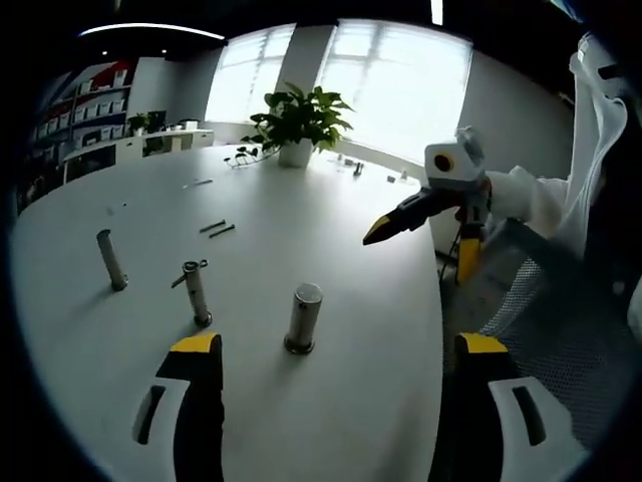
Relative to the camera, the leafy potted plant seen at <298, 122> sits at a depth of 27.5 inches.
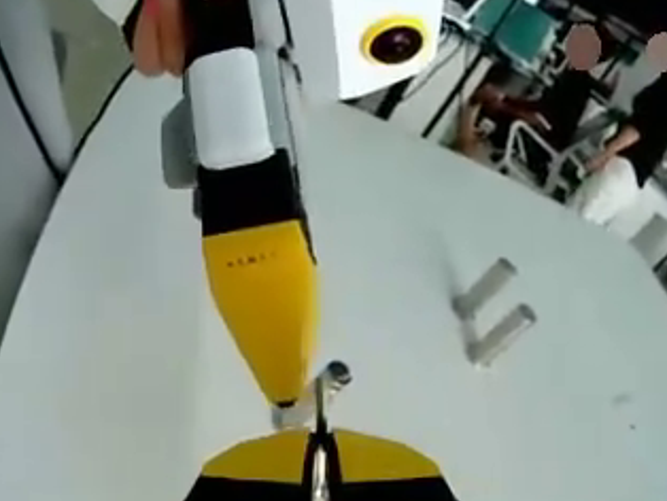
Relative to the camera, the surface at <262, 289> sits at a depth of 4.3 inches.
